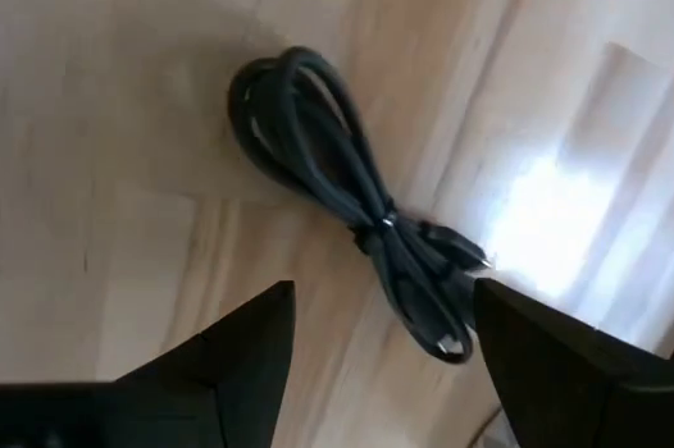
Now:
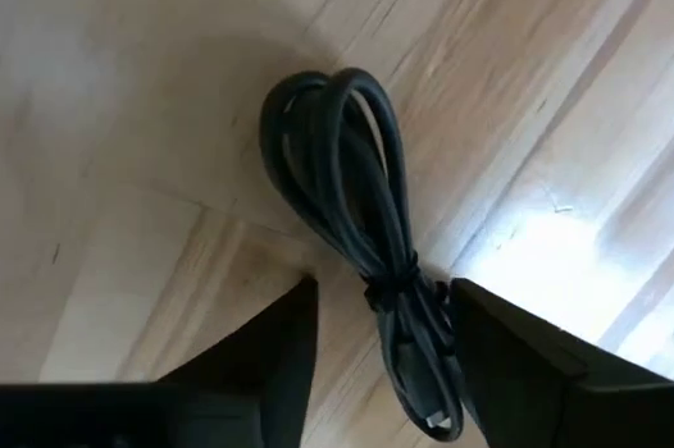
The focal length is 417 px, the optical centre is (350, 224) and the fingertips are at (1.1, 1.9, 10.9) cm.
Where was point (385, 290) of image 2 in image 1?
[372, 235]
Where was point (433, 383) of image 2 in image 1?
[436, 310]
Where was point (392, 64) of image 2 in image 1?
[331, 40]
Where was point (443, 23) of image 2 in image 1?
out of view
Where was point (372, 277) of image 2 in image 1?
[357, 226]
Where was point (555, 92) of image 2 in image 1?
[484, 33]
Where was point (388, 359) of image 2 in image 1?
[391, 296]
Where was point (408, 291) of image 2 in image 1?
[392, 232]
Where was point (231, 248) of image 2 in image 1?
[233, 226]
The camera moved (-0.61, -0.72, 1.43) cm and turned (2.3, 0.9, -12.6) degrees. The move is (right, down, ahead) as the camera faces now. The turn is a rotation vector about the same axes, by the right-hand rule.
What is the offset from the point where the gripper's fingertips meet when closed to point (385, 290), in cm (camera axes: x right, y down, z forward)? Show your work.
In image 1: (372, 235)
Lens distortion: small
With the camera's turn undone = (372, 235) rotated by (-2.3, -0.9, 12.6) degrees = (361, 255)
Parallax in y = 255 - 290 = -35 px
Pixels from centre = 255 - 224 = 31 px
Depth = (focal length * move down - pixels from centre * move ahead) / parallax = (417 * (-0.72) - 31 * 1.43) / (-35) = (-300.24 - 44.33) / (-35) = -344.57 / (-35) = 9.8 cm
Right of the camera = (x - centre x) * depth / focal length = (385 - 350) * 9.8 / 417 = 0.8 cm
Down from the camera = (y - centre y) * depth / focal length = (290 - 224) * 9.8 / 417 = 1.6 cm
Offset = (right, down, depth) - fingertips = (0.8, 1.6, 9.8) - (1.1, 1.9, 10.9) = (-0.3, -0.3, -1.1) cm
Is that point where the fingertips would close? yes
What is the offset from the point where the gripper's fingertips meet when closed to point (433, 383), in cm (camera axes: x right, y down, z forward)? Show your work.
In image 1: (436, 310)
Lens distortion: small
With the camera's turn undone = (436, 310) rotated by (-2.3, -0.9, 12.6) degrees = (407, 343)
Parallax in y = 343 - 383 = -40 px
Pixels from centre = 343 - 224 = 119 px
Depth = (focal length * move down - pixels from centre * move ahead) / parallax = (417 * (-0.72) - 119 * 1.43) / (-40) = (-300.24 - 170.17) / (-40) = -470.41 / (-40) = 11.8 cm
Right of the camera = (x - centre x) * depth / focal length = (433 - 350) * 11.8 / 417 = 2.3 cm
Down from the camera = (y - centre y) * depth / focal length = (383 - 224) * 11.8 / 417 = 4.5 cm
Offset = (right, down, depth) - fingertips = (2.3, 4.5, 11.8) - (1.1, 1.9, 10.9) = (1.2, 2.6, 0.9) cm
Is that point where the fingertips would close? no
